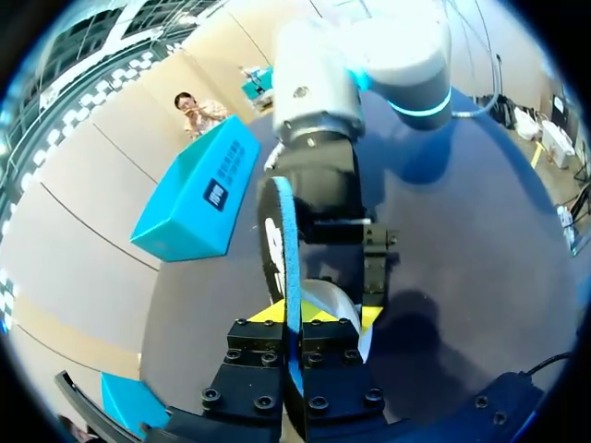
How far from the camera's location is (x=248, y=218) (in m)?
0.404

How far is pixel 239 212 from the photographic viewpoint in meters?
0.432

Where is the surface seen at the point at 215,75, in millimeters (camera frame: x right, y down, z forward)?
(-958, -1852, 1721)

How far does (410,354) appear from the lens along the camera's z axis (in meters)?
0.150

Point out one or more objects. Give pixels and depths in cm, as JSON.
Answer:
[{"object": "shoe", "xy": [332, 299], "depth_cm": 14.4}, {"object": "blue insole", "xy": [288, 268], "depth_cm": 9.3}]

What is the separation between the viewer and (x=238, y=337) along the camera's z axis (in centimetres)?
7.5

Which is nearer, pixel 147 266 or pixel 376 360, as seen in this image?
pixel 376 360

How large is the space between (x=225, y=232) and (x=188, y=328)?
0.223 m

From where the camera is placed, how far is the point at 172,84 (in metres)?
1.537

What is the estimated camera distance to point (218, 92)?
195.1cm

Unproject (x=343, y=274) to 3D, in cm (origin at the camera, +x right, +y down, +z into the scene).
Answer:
(6.5, 6.4, 24.6)

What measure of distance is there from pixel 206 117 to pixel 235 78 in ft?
2.477

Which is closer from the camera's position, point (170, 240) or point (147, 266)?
point (170, 240)

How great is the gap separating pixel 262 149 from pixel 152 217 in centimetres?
40.1

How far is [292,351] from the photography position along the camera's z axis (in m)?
0.084

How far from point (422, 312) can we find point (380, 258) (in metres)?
0.097

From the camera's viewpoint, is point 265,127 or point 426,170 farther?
point 265,127

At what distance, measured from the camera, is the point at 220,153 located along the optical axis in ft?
1.332
